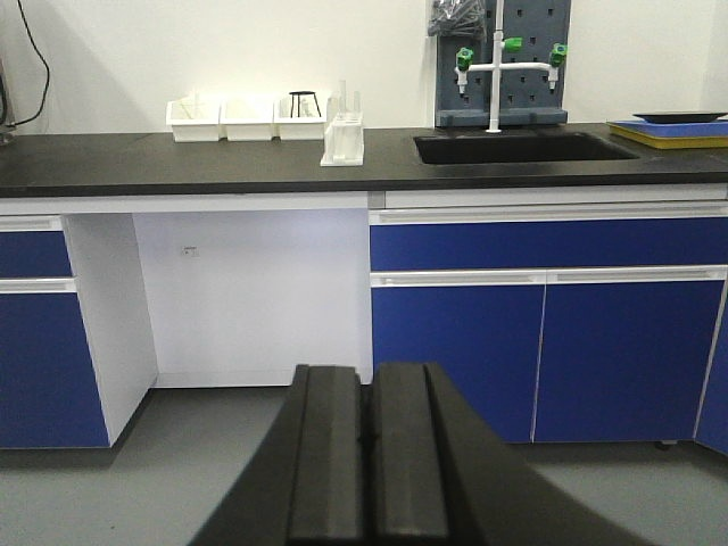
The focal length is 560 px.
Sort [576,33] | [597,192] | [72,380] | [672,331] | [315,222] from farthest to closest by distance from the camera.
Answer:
[576,33]
[315,222]
[72,380]
[672,331]
[597,192]

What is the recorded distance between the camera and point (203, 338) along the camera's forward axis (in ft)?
5.643

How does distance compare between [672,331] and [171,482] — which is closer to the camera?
[672,331]

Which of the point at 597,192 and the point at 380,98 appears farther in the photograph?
the point at 380,98

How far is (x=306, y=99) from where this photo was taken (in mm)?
1711

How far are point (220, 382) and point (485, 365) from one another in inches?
34.34

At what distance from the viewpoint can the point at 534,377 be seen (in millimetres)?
1326

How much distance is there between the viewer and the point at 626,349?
1297 mm

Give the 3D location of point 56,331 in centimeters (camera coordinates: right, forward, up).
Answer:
(-71.2, 132.5, -18.0)

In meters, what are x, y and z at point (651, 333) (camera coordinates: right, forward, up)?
(0.652, 1.283, -0.180)

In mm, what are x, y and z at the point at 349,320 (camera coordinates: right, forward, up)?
(-38, 1686, -198)

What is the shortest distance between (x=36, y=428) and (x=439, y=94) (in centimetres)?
146.2

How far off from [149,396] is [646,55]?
188.9 cm

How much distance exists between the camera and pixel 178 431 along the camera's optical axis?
1.614 metres

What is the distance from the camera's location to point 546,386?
1332 mm

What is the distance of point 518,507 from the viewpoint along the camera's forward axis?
0.226 ft

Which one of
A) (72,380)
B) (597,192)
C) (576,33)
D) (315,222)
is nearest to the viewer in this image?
(597,192)

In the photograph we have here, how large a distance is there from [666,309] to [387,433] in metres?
1.354

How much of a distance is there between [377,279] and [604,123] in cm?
105.7

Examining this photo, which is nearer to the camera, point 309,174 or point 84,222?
point 309,174

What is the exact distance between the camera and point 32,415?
4.611ft

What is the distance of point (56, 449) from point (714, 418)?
1.678 m

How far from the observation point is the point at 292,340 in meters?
1.715
